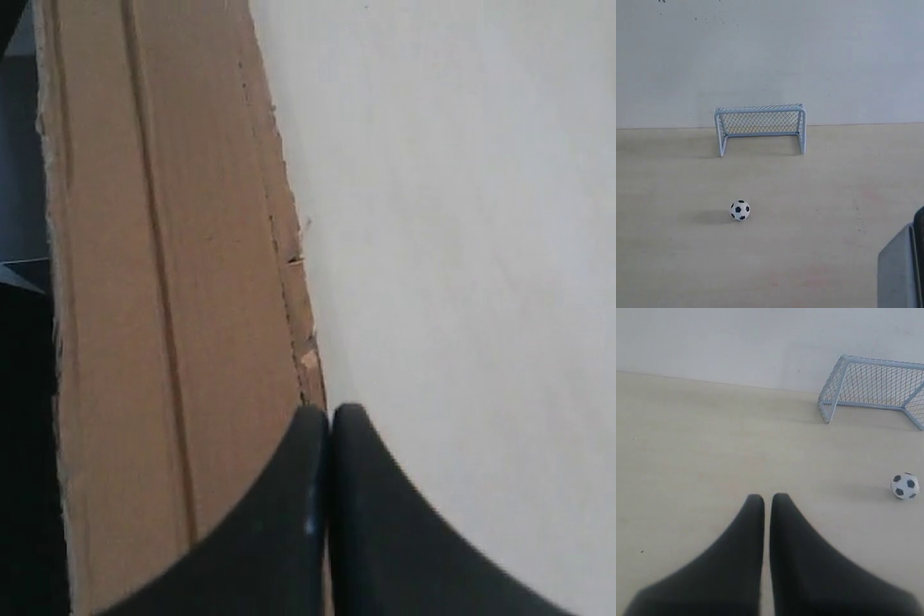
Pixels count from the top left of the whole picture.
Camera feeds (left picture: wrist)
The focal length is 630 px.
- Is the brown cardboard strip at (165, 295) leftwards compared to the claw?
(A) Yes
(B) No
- A
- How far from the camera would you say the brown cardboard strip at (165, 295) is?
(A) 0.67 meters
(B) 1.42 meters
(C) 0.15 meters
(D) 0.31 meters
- D
